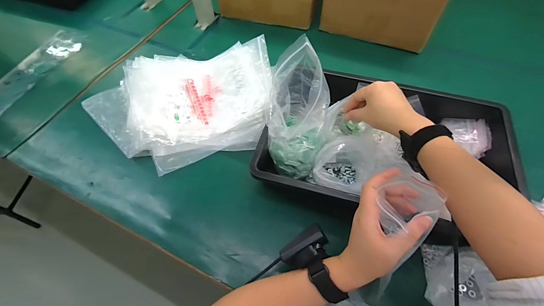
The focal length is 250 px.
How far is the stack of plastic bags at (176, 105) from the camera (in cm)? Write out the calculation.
Endpoints: (81, 106), (270, 72)
Physical size ≈ 40.5 cm
Apparent size = sqrt((270 - 81)^2 + (106 - 72)^2) = 192 px
Distance = focal length * physical size / apparent size = 250 * 40.5 / 192 = 52.7 cm
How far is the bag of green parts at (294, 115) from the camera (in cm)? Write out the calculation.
Endpoints: (305, 34), (289, 177)
Physical size ≈ 25.3 cm
Apparent size = sqrt((305 - 289)^2 + (177 - 34)^2) = 144 px
Distance = focal length * physical size / apparent size = 250 * 25.3 / 144 = 43.9 cm
